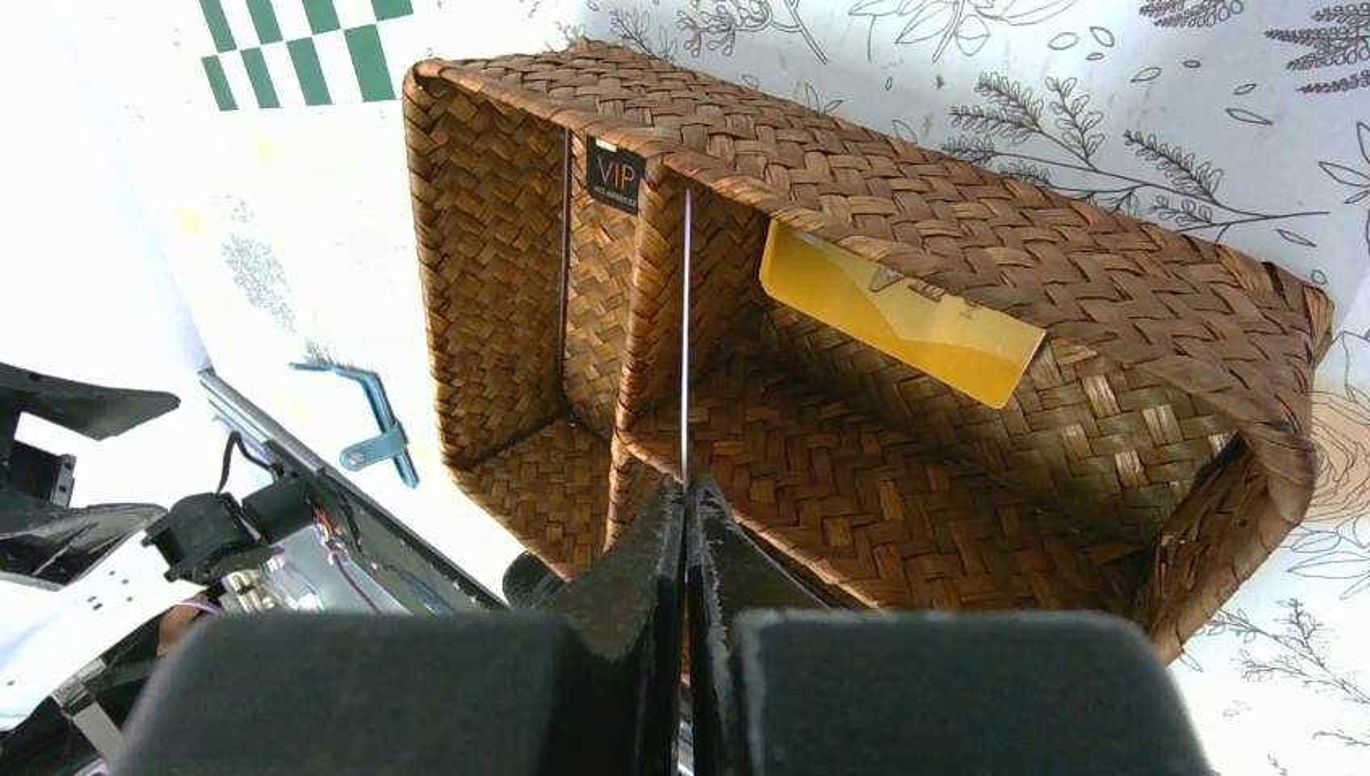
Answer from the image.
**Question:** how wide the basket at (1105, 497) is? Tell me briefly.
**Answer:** Maybe 12.9 cm.

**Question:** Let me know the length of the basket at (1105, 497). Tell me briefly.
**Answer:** 26.6 cm end to end.

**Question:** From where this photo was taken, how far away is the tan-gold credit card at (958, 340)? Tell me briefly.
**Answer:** Around 20.2 cm.

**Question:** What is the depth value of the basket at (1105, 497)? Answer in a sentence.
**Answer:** I'd estimate 21.4 cm.

